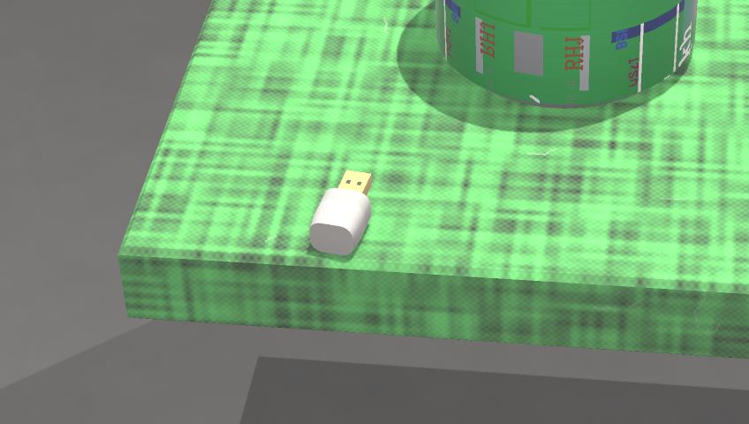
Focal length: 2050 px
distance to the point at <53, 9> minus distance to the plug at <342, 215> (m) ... 1.28
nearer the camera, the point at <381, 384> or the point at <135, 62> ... point at <381, 384>
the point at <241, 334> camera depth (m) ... 1.55
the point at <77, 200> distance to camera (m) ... 1.68
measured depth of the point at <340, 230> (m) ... 0.62
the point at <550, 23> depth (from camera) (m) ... 0.65
